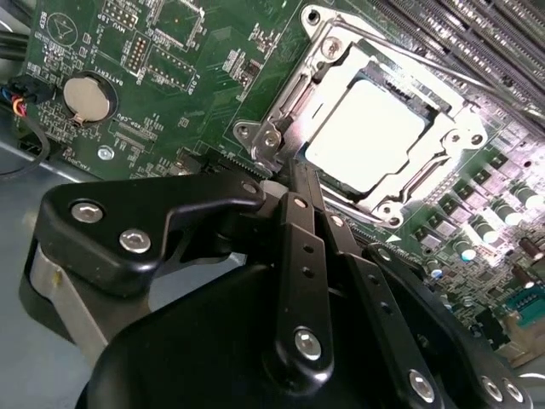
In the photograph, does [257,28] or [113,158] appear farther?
[113,158]

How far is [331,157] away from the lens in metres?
0.156

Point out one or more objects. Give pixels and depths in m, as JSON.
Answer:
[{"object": "cpu", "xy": [364, 129], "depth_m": 0.148}]

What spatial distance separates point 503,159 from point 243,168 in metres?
0.124

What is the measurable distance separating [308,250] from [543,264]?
179 millimetres

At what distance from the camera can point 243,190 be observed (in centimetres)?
10.9

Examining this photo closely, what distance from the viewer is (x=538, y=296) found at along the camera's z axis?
0.659ft

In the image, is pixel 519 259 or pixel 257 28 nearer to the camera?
pixel 257 28

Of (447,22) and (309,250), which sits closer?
(309,250)

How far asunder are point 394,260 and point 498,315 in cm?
15.0

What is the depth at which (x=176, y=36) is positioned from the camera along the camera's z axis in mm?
138

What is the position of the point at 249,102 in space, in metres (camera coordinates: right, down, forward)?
(-0.009, -0.045, 0.152)

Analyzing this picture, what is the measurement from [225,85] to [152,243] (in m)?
0.096

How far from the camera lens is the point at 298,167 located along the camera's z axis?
0.488 ft

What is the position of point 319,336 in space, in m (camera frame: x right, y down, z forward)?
(0.009, 0.026, 0.065)

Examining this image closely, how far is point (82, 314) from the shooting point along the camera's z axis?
6.6 cm

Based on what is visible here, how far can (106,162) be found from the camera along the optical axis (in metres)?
0.170

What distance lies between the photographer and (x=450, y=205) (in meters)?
0.174
